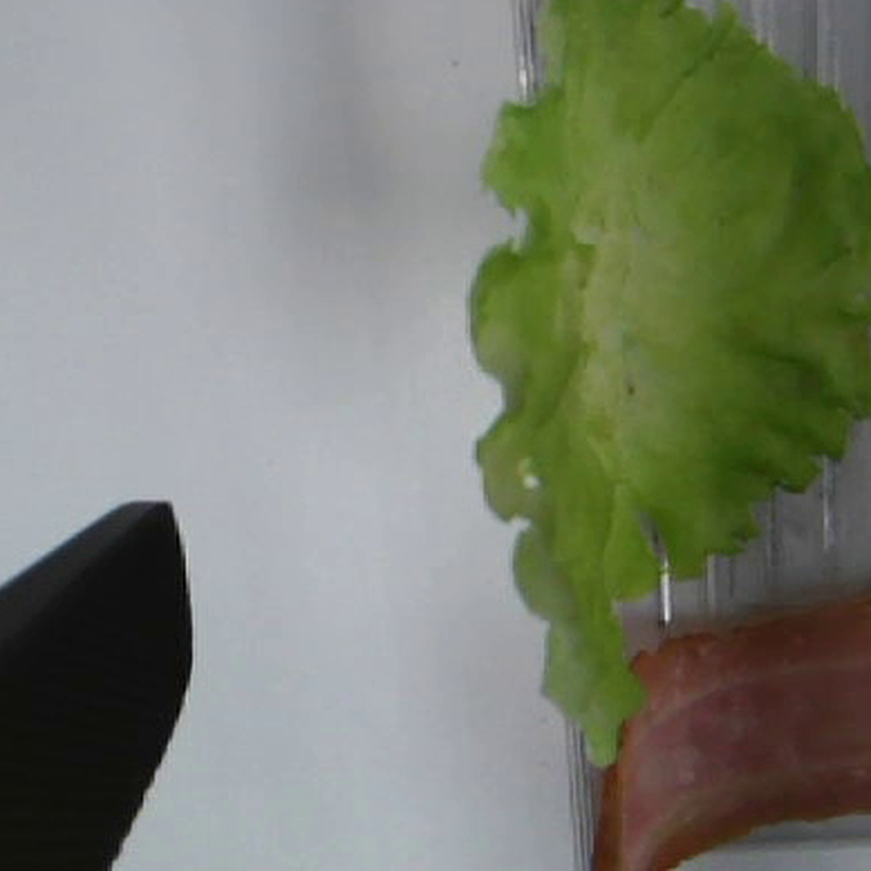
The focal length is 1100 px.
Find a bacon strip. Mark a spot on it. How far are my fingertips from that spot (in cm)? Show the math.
Where the fingertips would meet: at (563, 575), depth: about 12.1 cm
Bacon strip: at (820, 713), depth: about 21.4 cm
Forward = object depth - fingertip depth = 21.4 - 12.1 = 9.3 cm
Right of the fingertips: about 4.9 cm
Down from the fingertips: about 5.1 cm
Total distance = sqrt(forward^2 + right^2 + down^2) = sqrt(9.3^2 + 4.9^2 + 5.1^2) = 11.7 cm
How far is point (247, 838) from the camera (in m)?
0.23
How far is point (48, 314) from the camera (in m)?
0.20
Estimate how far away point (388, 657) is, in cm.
22.1
